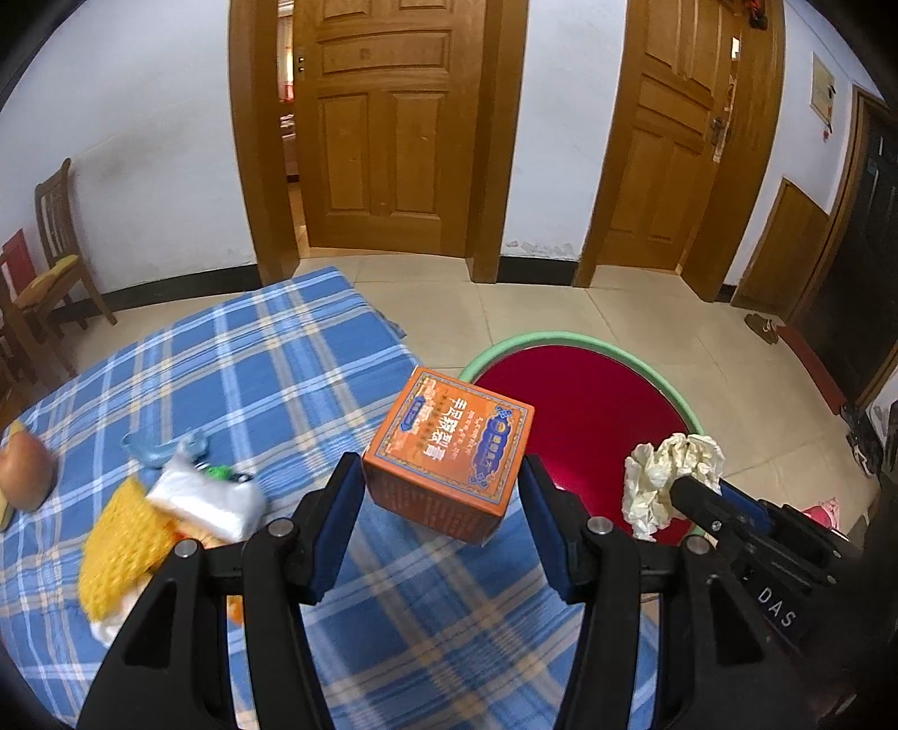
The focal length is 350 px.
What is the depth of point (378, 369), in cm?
26.7
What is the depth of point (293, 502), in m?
0.185
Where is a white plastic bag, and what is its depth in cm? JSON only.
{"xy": [653, 470], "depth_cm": 13.8}
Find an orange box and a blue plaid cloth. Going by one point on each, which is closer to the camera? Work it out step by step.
Orange box: at (444, 457), depth ~ 10.6 cm
Blue plaid cloth: at (431, 632), depth ~ 13.9 cm
Compare the depths: 10.6 < 13.9
Closer: orange box
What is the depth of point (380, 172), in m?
1.283
